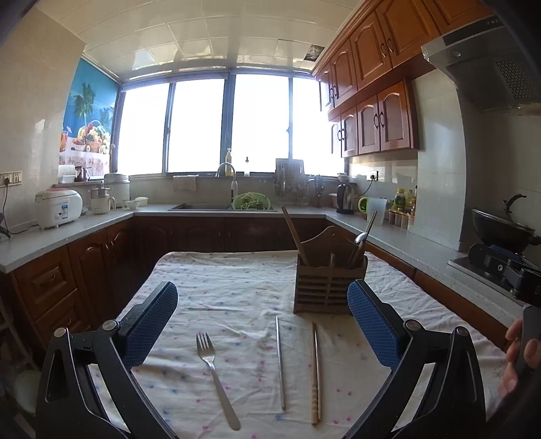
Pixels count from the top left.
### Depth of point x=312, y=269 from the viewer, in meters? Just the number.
0.399

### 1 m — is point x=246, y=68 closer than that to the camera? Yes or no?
No

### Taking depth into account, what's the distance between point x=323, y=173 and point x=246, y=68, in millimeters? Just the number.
1477

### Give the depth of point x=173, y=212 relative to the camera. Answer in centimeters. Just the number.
139.3

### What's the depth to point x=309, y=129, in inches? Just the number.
81.8

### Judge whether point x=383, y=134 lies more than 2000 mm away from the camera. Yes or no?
No

